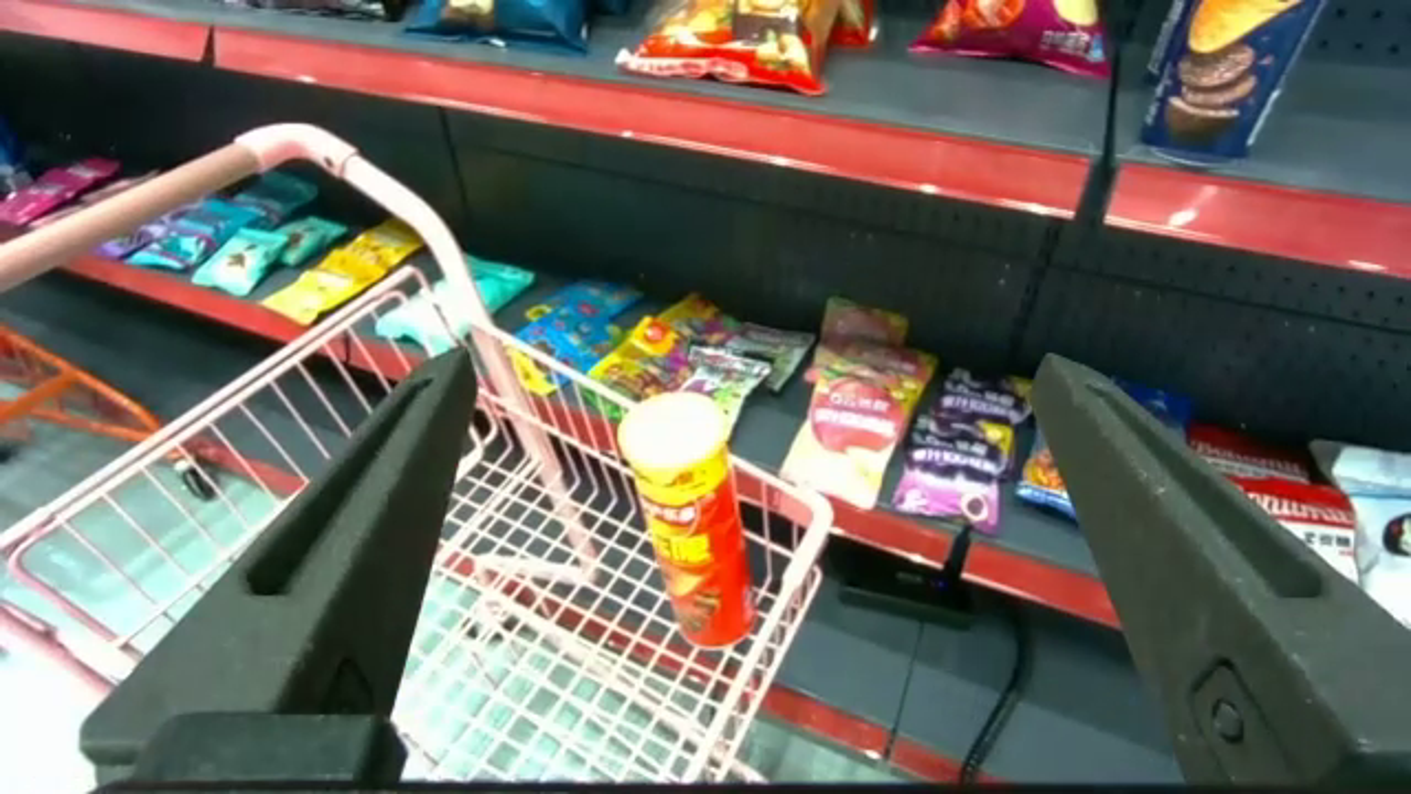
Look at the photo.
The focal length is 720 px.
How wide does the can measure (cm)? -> 6.4 centimetres
